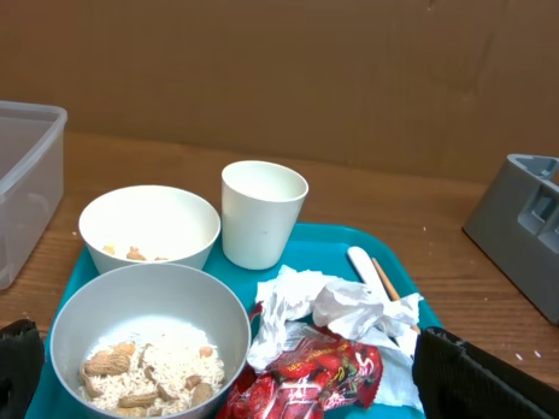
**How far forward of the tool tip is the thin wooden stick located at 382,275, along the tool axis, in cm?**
It's 24.0 centimeters.

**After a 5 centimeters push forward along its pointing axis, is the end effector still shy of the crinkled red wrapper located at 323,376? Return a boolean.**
True

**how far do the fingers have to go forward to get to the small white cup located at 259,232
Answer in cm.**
That'd be 21.9 centimeters.

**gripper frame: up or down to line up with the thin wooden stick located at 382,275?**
Shift down.

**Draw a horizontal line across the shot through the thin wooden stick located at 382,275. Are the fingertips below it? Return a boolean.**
True.

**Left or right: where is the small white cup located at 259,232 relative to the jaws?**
My answer: right.

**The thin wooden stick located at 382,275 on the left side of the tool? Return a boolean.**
False

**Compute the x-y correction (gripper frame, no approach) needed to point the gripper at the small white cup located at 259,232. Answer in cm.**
Go 2.6 centimeters to the right and 9.8 centimeters down.

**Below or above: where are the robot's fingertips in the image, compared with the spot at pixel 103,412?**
In the image, the robot's fingertips are above the spot at pixel 103,412.

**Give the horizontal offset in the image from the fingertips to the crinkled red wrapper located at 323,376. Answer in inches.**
Looks like 2.0 inches to the right.

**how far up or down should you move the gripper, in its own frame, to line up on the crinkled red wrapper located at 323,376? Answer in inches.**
It's 4.2 inches down in the gripper's frame.

